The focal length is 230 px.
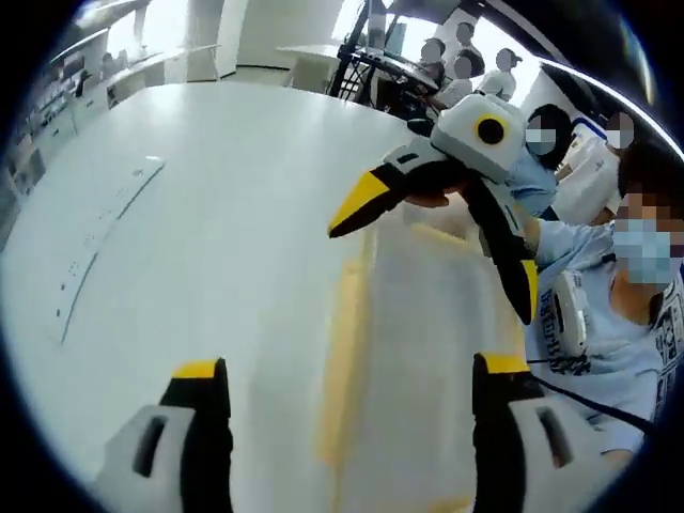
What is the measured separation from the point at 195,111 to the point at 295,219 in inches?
16.31

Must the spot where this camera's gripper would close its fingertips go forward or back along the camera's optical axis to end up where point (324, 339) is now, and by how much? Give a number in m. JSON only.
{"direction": "forward", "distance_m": 0.056}

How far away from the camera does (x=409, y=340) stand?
0.655ft

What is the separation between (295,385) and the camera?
152 millimetres

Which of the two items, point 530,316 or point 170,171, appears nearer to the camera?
point 530,316

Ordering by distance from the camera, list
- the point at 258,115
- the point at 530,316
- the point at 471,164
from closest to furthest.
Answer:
the point at 530,316 → the point at 471,164 → the point at 258,115

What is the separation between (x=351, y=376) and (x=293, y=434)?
0.069 metres

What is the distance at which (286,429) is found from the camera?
0.129 m

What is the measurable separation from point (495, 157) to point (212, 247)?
0.269 metres

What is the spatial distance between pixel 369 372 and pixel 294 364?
6.3cm

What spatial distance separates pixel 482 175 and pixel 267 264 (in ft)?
0.705

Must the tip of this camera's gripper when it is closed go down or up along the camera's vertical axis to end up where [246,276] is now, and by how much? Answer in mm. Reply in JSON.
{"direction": "up", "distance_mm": 32}

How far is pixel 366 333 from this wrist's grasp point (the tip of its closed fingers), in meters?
0.073

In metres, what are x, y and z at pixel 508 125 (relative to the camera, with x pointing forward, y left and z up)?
(0.115, -0.120, 0.098)

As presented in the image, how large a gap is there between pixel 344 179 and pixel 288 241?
138mm

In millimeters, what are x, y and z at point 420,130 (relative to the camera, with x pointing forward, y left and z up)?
(490, -184, 318)

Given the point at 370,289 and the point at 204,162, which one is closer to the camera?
the point at 370,289

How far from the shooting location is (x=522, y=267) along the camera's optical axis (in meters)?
0.128

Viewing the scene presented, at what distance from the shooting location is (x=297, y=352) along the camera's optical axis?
0.168 m

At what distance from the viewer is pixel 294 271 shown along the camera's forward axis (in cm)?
20.8

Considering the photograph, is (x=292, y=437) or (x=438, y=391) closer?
(x=292, y=437)

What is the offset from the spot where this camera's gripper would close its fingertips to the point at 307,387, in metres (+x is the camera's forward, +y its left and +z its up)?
(0.029, 0.030, -0.053)

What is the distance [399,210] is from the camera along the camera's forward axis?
0.993ft

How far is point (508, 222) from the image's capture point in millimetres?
144

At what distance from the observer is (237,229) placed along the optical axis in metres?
0.216

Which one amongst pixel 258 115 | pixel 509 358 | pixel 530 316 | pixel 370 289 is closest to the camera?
pixel 509 358

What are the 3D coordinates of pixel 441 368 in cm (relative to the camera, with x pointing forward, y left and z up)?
(19.0, -9.3, -11.2)
